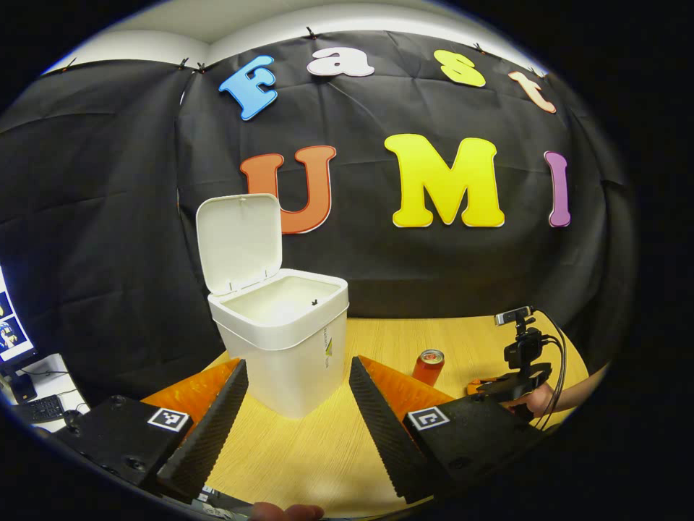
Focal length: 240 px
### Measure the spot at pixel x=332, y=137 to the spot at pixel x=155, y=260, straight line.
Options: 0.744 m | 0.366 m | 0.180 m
0.744 m

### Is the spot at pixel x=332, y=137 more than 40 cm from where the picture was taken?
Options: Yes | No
Yes

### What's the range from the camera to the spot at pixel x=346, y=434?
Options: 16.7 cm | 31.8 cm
31.8 cm

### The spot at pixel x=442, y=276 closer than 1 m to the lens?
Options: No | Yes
Yes

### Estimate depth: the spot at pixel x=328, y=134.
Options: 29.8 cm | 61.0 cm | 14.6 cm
61.0 cm

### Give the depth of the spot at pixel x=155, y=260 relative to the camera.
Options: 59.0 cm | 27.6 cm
59.0 cm

